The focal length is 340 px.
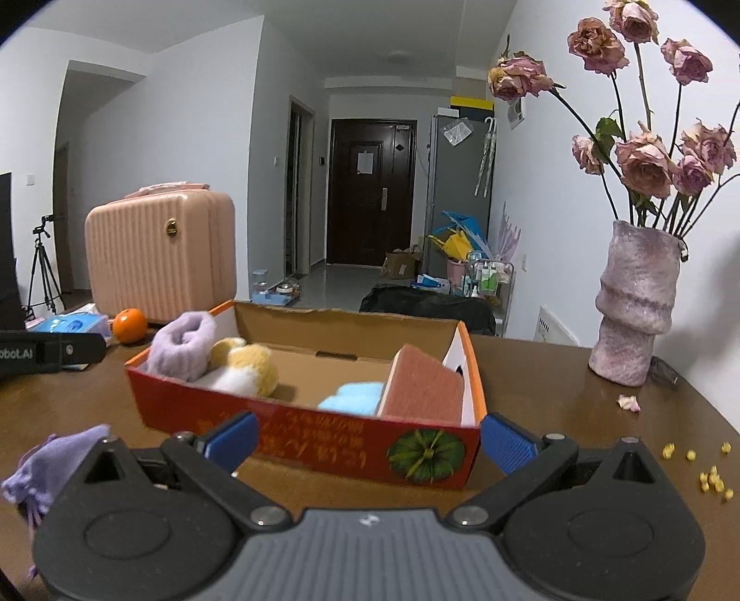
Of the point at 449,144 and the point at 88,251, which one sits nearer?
the point at 88,251

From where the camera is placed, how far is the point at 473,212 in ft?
9.096

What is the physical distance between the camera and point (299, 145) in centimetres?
352.2

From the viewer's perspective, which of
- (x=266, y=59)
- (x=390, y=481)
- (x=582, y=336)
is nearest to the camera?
(x=390, y=481)

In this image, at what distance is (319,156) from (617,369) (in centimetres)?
443.5

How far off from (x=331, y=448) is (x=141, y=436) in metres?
0.206

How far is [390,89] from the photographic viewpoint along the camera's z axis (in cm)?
380.9

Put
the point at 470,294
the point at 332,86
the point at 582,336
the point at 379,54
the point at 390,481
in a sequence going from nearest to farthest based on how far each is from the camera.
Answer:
the point at 390,481, the point at 582,336, the point at 470,294, the point at 379,54, the point at 332,86

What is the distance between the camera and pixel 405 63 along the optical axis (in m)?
3.100

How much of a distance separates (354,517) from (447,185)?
303.3cm

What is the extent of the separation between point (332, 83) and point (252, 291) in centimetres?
309.2

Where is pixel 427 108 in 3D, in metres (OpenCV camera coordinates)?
(0.753, -3.035, 3.884)

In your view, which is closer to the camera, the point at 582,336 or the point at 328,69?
the point at 582,336

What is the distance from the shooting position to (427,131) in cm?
404.0

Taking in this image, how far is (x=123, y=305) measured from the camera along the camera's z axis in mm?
525

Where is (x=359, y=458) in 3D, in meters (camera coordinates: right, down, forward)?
(-0.009, 0.097, 0.256)

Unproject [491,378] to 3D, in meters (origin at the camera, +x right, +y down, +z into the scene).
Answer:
(0.162, 0.060, 0.443)

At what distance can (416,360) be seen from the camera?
1.034ft

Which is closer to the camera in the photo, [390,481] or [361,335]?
[390,481]

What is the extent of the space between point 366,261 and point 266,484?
15.703 ft

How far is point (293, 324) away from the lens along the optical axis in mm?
474

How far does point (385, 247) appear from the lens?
478.3 cm

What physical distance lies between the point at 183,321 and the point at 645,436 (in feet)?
1.794
